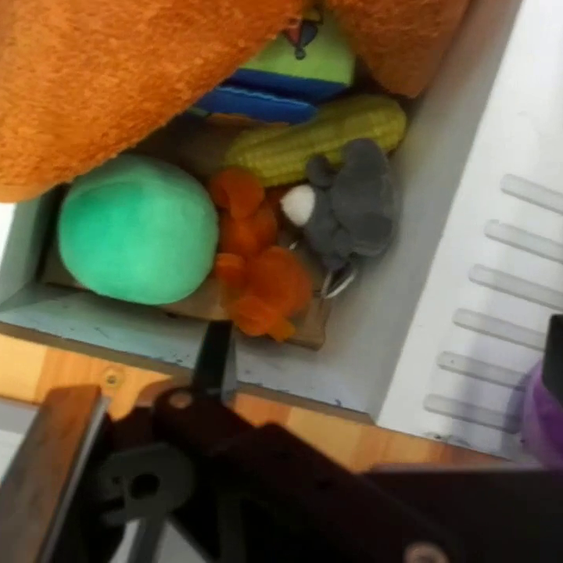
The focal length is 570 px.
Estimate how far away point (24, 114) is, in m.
0.181
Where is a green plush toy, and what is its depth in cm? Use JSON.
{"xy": [140, 217], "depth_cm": 22.8}
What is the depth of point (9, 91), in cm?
18.0
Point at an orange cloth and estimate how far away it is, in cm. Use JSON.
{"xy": [80, 69], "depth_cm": 17.6}
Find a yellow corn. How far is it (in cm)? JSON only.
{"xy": [272, 151], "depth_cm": 26.2}
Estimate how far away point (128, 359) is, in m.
0.196
